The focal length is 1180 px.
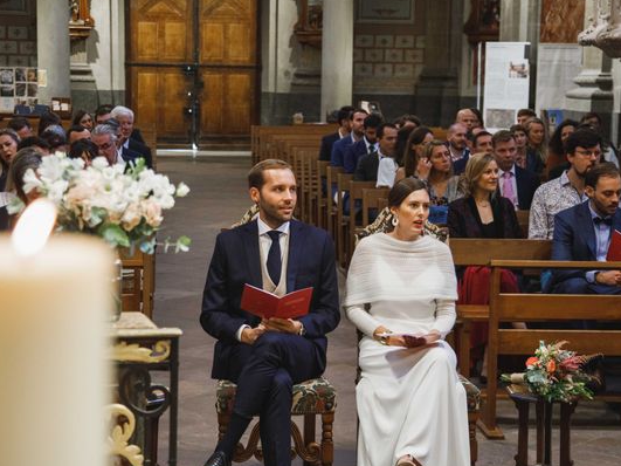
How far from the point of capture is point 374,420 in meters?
4.62

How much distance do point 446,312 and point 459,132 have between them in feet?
17.2

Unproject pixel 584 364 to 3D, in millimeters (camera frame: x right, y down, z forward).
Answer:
(1238, 595, 5369)

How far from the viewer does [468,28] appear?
22387 mm

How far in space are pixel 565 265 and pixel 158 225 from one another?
2.70 m

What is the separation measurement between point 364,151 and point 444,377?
6.80 m

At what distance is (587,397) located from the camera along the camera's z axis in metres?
4.55

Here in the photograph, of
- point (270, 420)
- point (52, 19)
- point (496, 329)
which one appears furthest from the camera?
point (52, 19)

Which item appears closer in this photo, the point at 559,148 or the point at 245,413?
the point at 245,413

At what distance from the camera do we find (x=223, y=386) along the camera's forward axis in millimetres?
4570

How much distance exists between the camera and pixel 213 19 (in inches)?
932

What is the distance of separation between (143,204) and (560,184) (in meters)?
4.05

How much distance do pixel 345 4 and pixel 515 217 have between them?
521 inches

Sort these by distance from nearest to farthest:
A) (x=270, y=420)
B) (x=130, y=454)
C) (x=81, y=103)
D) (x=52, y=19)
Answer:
(x=130, y=454), (x=270, y=420), (x=52, y=19), (x=81, y=103)

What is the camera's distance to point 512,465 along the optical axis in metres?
5.18

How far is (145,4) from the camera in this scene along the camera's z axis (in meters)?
23.4

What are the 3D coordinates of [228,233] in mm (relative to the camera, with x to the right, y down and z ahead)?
(-331, 2, 4778)

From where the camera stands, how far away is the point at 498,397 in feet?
18.5

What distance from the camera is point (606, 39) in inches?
386

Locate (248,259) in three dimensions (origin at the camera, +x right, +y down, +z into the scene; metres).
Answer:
(-0.25, 0.11, 4.75)

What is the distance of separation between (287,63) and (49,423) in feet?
75.5

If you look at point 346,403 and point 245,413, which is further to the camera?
point 346,403
